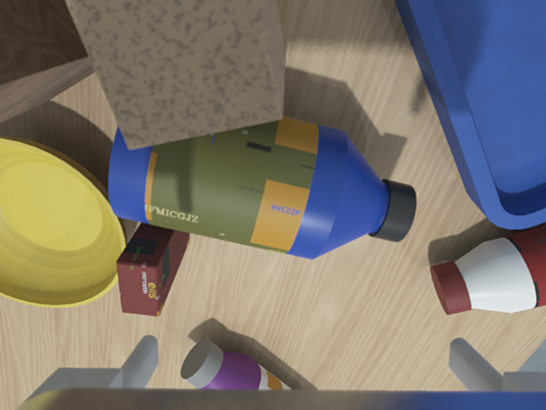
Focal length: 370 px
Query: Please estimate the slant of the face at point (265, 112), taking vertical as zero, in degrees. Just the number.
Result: 90
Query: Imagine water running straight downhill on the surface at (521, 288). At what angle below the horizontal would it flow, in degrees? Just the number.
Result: 20
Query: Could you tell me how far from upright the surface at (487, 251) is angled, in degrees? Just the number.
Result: 2
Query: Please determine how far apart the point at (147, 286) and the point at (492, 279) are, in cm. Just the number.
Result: 18
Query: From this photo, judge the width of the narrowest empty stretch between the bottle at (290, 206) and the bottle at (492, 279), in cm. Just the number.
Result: 5
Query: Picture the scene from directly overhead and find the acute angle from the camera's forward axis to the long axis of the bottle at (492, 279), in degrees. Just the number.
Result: 65
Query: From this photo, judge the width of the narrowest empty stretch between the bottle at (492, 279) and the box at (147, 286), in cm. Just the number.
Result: 15
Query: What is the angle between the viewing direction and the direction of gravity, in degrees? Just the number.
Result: 30
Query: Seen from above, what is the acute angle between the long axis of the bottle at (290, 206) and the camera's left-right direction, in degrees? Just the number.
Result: 14
